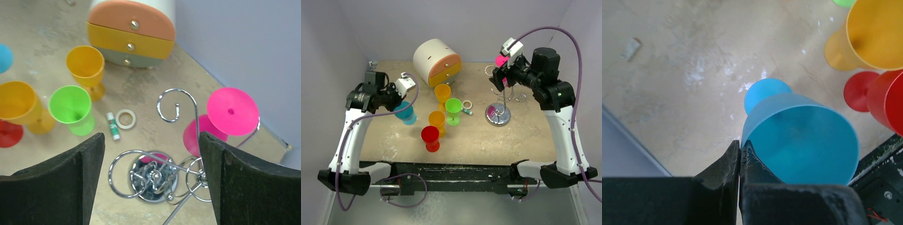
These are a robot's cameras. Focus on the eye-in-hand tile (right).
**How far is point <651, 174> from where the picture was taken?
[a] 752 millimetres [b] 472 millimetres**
b

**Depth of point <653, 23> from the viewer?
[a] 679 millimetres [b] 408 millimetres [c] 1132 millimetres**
b

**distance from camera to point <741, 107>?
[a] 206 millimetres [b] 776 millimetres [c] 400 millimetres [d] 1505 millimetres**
c

